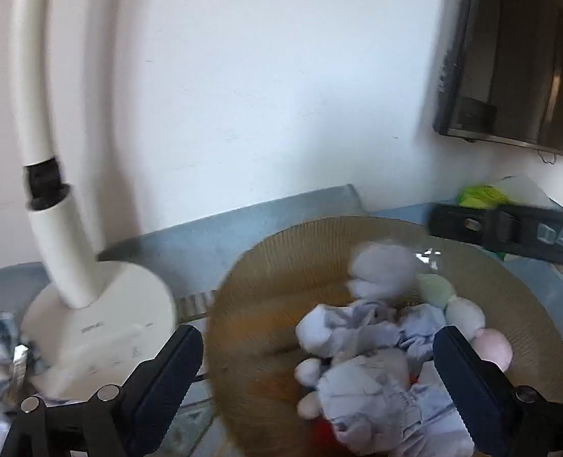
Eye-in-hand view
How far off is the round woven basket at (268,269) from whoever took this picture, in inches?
Close to 9.3 inches.
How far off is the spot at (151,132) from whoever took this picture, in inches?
Close to 10.6 inches.
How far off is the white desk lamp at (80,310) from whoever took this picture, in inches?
Close to 9.1 inches.
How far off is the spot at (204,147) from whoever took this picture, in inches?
Close to 11.8 inches.
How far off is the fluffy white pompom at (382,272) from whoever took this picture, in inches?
Close to 9.6 inches.
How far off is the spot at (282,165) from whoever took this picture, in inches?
Close to 13.7 inches.
